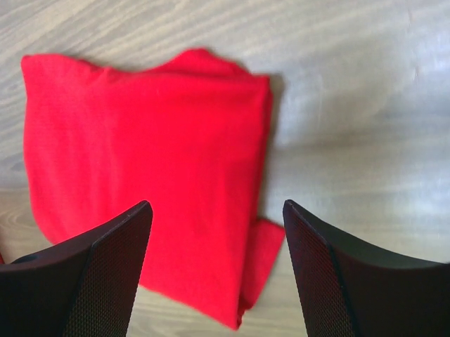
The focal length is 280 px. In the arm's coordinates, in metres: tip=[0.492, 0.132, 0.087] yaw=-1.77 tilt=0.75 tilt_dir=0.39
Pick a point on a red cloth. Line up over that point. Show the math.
Red cloth: pixel (171, 135)
Where the gripper would land: (251, 180)
Gap right in the image: about -0.064 m
Gap up in the image: about 0.029 m
Image right, in the arm's axes = (cos(yaw), sin(yaw)) = (cos(-1.77), sin(-1.77)) = (-0.198, -0.980)
Image up, in the arm's axes = (-sin(yaw), cos(yaw)) = (0.980, -0.198)
Move = gap right * image right + gap up * image up = -0.064 * (-0.198, -0.980) + 0.029 * (0.980, -0.198) = (0.041, 0.057) m
Goal = tip + move = (0.492, 0.132) + (0.041, 0.057) = (0.533, 0.189) m
Distance to move = sqrt(0.041^2 + 0.057^2) = 0.070 m
Lined up to begin with (within 0.02 m)? 0.070 >= 0.02, so no
